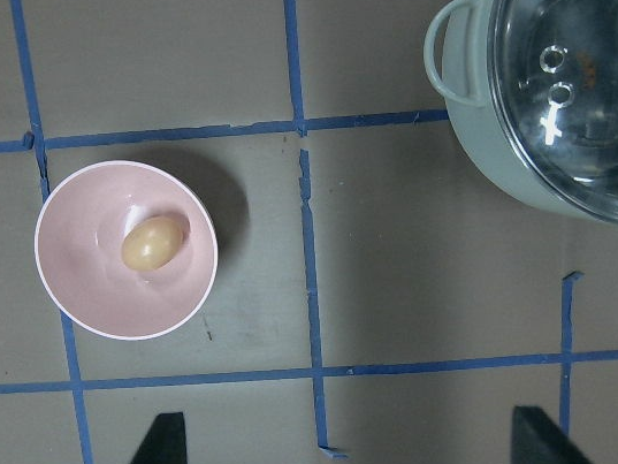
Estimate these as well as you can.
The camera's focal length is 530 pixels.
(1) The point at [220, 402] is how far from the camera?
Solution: 527 mm.
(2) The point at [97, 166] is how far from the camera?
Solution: 416 mm.
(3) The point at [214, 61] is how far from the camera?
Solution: 467 mm.
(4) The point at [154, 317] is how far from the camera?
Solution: 464 mm.
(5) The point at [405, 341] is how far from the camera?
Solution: 512 mm.
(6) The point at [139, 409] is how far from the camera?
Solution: 530 mm.
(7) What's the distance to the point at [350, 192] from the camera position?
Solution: 487 mm.
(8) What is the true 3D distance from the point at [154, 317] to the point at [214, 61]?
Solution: 230 mm.
